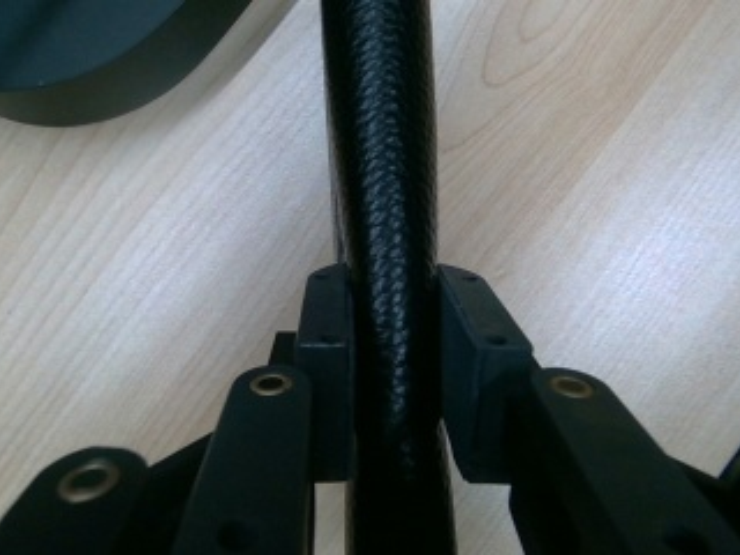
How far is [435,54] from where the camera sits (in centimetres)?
18.8

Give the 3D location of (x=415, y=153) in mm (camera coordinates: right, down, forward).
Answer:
(9, -24, 98)

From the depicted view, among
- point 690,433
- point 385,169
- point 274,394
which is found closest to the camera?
point 274,394

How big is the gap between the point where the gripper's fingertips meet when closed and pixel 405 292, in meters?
0.019

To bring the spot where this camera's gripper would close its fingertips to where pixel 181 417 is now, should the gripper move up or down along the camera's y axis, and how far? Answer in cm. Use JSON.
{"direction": "down", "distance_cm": 4.3}

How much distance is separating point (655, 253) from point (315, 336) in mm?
147

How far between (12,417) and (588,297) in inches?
8.44

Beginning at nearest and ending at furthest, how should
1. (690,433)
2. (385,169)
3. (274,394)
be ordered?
(274,394), (385,169), (690,433)

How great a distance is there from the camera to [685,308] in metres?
0.177

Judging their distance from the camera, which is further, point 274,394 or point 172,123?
point 172,123

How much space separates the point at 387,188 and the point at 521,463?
53 mm

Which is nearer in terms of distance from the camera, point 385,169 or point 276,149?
point 385,169

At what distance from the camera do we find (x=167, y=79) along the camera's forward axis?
0.185 metres

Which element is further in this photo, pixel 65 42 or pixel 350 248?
pixel 65 42

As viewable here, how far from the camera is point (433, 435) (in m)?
0.093

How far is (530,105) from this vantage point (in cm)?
18.5

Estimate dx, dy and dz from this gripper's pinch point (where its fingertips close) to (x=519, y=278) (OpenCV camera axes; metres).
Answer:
(0.049, -0.007, 0.066)

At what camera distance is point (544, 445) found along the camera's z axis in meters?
0.066

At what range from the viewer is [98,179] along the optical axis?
0.615 ft

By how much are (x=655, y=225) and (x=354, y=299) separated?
13.3cm

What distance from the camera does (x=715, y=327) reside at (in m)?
0.176

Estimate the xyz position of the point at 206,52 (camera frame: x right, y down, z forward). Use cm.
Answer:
(-6.3, -8.7, 18.9)

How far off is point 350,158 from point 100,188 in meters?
0.134

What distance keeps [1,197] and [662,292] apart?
0.813 ft

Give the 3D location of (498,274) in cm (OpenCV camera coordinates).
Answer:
(4.5, -0.1, 18.0)

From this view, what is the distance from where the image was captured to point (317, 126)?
0.187 m

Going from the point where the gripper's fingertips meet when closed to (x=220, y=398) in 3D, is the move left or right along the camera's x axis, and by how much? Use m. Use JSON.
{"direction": "left", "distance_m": 0.057}
